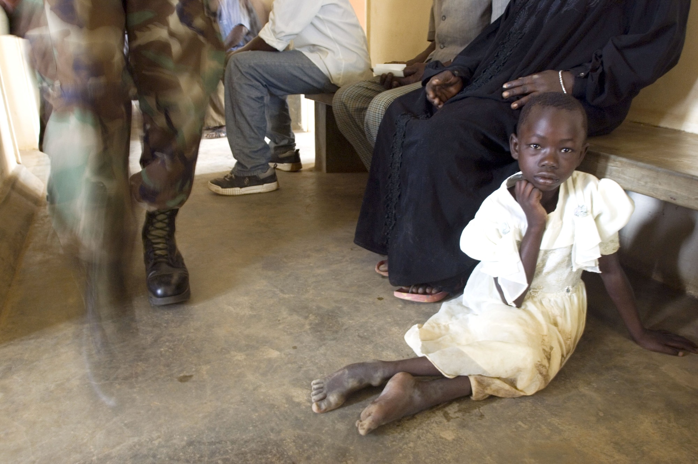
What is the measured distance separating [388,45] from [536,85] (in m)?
2.18

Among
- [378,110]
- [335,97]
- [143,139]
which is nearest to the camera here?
[143,139]

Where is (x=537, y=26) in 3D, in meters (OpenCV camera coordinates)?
(0.62, -0.68, 1.71)

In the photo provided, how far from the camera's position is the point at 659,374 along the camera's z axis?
129 centimetres

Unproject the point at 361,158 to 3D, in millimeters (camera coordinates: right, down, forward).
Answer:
(60, -347, 2438)

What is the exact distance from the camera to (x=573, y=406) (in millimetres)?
1182

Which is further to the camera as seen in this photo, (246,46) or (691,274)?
(246,46)

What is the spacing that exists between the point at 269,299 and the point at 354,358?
43cm

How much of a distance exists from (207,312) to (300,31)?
178 cm

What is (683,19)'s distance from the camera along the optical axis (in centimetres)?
150

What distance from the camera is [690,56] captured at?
1834 millimetres

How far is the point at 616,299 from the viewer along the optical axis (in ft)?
4.53

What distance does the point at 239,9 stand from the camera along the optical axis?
12.5 ft

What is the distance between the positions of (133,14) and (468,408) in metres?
1.18

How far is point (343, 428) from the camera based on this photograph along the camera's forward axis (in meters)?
1.10

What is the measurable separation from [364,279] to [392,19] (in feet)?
7.55

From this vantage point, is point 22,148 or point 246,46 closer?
point 246,46

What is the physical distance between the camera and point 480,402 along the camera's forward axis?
1199 millimetres

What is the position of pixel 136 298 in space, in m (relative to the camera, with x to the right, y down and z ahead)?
(-0.67, 0.21, 1.64)

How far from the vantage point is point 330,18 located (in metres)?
2.77

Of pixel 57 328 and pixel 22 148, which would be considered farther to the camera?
pixel 22 148

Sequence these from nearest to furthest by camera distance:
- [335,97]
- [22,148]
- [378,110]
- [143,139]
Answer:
[143,139] < [378,110] < [335,97] < [22,148]

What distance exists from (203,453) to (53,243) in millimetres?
1362
